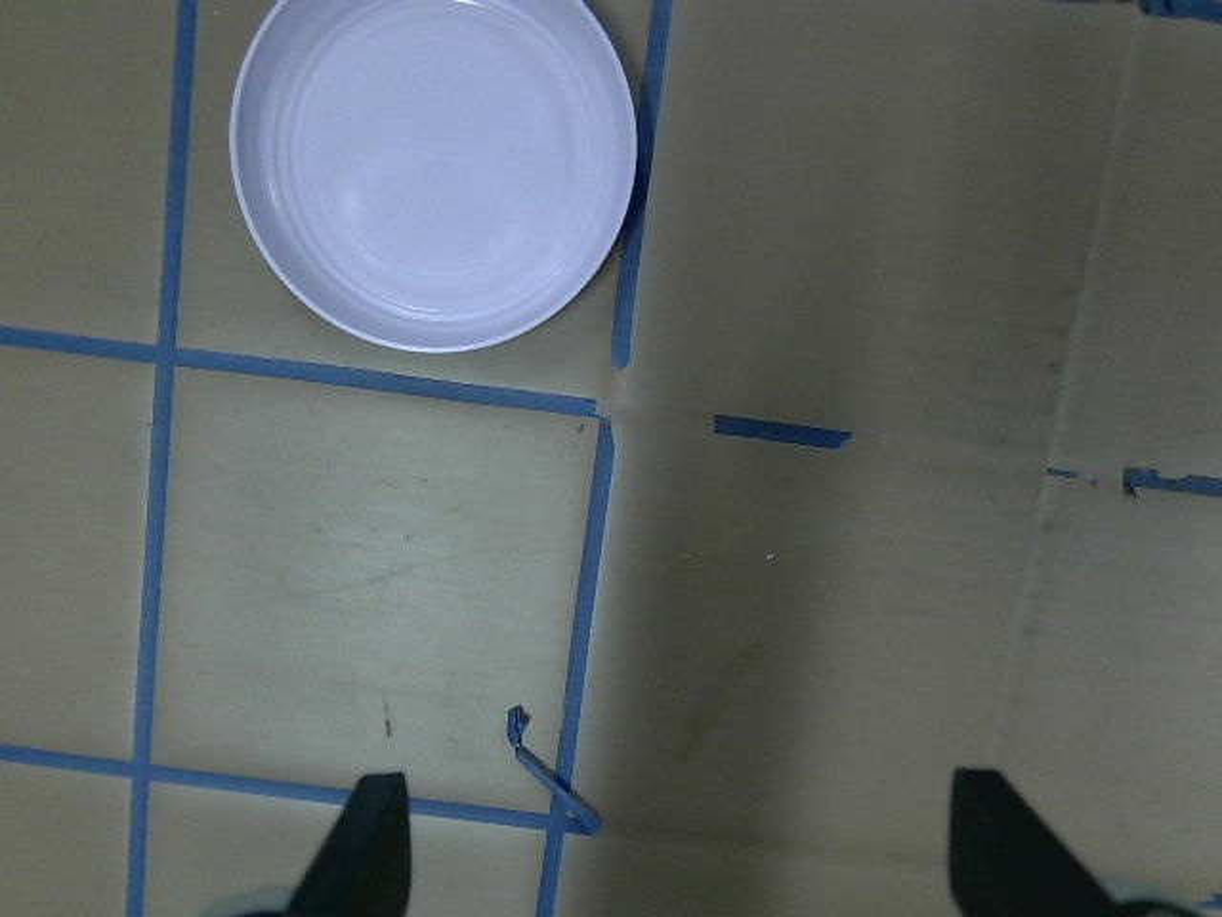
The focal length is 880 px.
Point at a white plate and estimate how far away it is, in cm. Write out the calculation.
Pixel: (434, 169)
Opposite edges: (231, 176), (634, 176)
Span in pixels = 634 - 231 = 403 px
Actual span ~ 19.8 cm
Depth = focal length * actual span / span in pixels = 880 * 19.8 / 403 = 43.2 cm
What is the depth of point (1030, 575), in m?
0.49
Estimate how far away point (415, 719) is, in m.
0.50
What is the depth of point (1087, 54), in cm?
44.7
